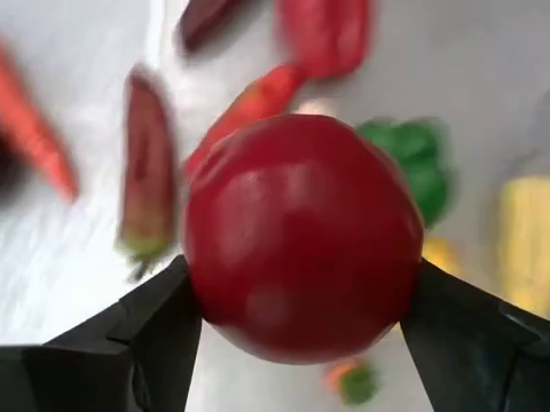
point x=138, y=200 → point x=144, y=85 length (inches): 3.2
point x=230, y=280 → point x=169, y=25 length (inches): 11.0
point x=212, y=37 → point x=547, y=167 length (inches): 12.0
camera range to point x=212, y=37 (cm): 29.6
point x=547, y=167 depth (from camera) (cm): 32.4
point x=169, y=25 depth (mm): 292
